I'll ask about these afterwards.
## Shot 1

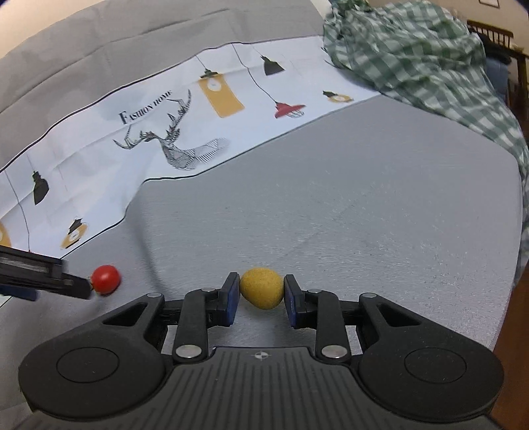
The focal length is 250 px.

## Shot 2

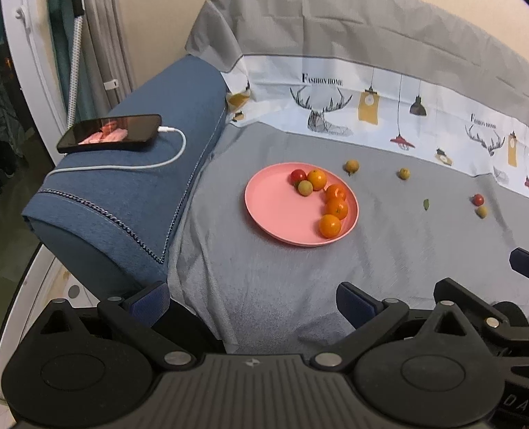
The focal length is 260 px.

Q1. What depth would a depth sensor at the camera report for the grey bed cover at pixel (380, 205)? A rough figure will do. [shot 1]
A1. About 22 cm.

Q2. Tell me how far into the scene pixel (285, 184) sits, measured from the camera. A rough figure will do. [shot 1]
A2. Somewhere near 27 cm.

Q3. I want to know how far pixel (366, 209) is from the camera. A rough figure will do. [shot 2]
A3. Estimated at 46 cm.

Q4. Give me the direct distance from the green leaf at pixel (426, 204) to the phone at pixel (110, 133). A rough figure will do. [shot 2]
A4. Close to 60 cm.

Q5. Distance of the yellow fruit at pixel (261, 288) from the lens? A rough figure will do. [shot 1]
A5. It's roughly 13 cm from the lens.

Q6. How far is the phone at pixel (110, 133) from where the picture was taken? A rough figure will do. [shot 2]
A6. 31 cm from the camera.

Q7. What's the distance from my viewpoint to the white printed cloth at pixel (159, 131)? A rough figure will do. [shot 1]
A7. Roughly 42 cm.

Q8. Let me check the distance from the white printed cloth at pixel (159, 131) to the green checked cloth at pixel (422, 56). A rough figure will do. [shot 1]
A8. The distance is about 67 cm.

